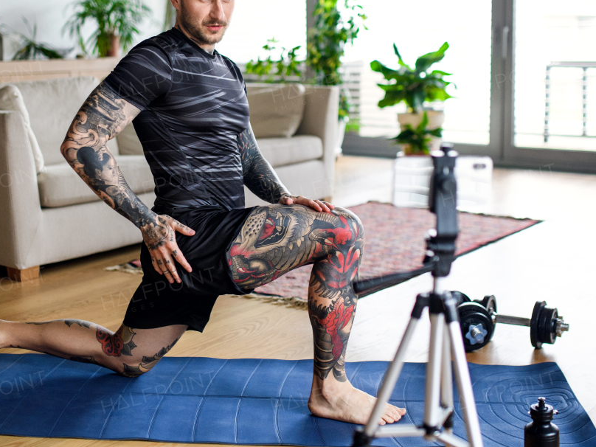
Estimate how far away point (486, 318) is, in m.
2.28
